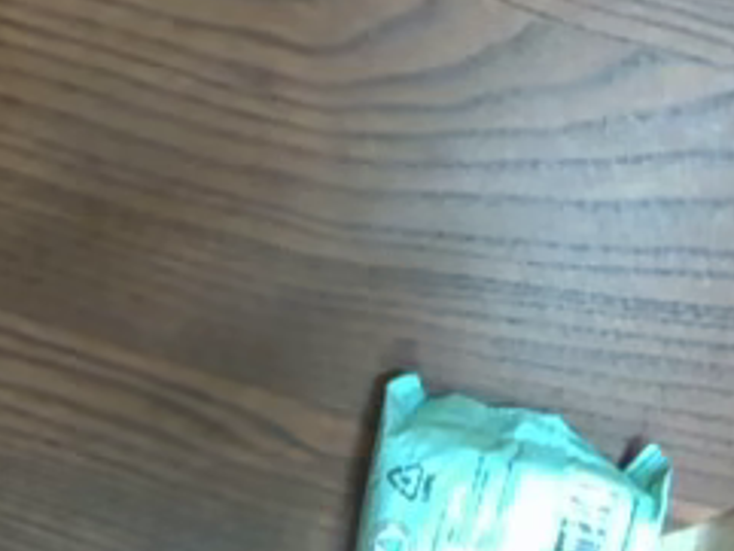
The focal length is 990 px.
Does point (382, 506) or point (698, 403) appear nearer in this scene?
point (382, 506)

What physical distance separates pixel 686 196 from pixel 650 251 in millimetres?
18

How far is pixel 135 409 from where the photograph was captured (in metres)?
0.284

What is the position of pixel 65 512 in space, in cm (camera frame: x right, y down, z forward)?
(-8.9, 6.9, 28.6)

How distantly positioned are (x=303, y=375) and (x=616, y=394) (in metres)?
0.088

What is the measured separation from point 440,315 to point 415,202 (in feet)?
0.107

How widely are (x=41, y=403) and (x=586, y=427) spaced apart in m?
0.156

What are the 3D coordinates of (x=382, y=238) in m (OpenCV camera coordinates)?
(0.004, -0.011, 0.282)

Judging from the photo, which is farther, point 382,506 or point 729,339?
point 729,339

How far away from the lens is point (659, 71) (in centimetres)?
28.1

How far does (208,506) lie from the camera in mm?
287

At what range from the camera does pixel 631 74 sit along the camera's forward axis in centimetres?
28.1

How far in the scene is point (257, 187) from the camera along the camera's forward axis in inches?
11.04

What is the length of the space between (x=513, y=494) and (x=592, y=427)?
37 mm

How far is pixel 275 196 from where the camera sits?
0.921 feet

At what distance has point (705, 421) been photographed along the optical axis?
28.9 centimetres

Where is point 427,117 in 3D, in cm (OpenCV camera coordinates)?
(1.7, -4.5, 28.0)

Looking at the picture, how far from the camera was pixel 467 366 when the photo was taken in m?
0.286

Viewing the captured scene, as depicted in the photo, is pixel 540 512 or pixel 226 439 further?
pixel 226 439

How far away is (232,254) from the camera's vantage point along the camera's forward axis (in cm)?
28.2

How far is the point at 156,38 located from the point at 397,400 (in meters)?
0.123
